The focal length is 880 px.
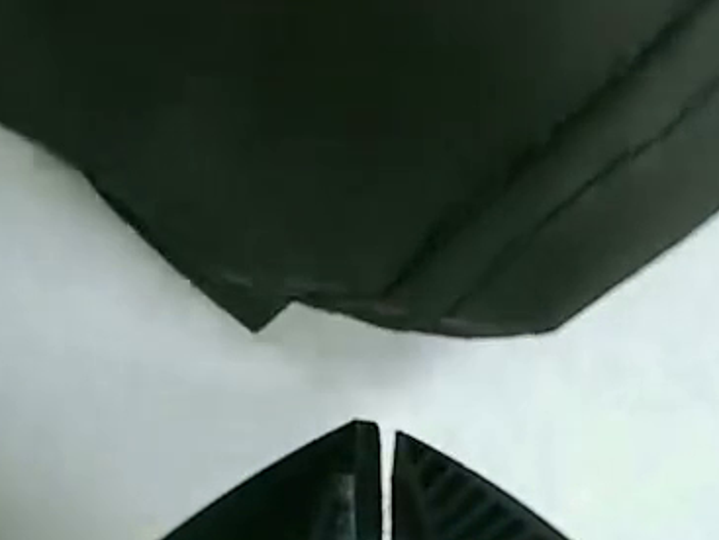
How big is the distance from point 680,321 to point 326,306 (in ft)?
0.16

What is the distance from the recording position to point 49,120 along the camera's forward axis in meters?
0.12

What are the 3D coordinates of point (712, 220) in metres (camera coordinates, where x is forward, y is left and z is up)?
(0.114, -0.046, 0.007)

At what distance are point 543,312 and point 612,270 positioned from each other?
0.01 m

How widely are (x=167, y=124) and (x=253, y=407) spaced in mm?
45

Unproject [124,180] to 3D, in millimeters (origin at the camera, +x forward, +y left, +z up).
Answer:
(119, 30, 11)

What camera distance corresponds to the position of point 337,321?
12.7 cm

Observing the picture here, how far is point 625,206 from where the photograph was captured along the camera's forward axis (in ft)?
0.36

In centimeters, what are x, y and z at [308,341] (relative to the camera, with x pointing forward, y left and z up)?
(12.9, 0.7, -1.0)

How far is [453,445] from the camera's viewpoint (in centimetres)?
13.3

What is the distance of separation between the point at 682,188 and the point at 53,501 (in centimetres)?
10.8

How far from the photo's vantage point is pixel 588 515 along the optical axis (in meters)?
0.14

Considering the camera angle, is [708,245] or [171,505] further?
[171,505]

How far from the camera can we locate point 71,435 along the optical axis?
0.14 meters

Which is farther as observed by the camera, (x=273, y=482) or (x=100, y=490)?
(x=100, y=490)

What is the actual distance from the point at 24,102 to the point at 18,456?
5.7cm

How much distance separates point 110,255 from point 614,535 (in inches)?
3.44

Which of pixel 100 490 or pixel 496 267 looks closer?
pixel 496 267

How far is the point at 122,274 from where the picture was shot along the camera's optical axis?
0.421 feet

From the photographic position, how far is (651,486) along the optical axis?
13.1cm

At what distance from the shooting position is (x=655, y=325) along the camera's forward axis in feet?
0.40
